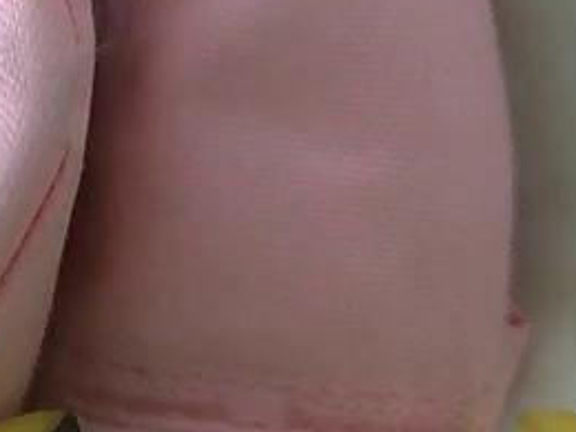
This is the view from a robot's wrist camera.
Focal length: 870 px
Q: How far from the camera would you say the bag at x=291, y=249 is? Tell me briefly.
A: From where the picture was taken, the bag at x=291, y=249 is about 9.3 centimetres away.
Q: Give the depth of pixel x=453, y=333 relative to the camera. Tell me briefly.
A: In camera coordinates, pixel x=453, y=333 has a depth of 9.4 centimetres.
Q: i need the depth for pixel x=173, y=289
Tell me briefly.
A: Pixel x=173, y=289 lies at roughly 9.7 centimetres from the camera.
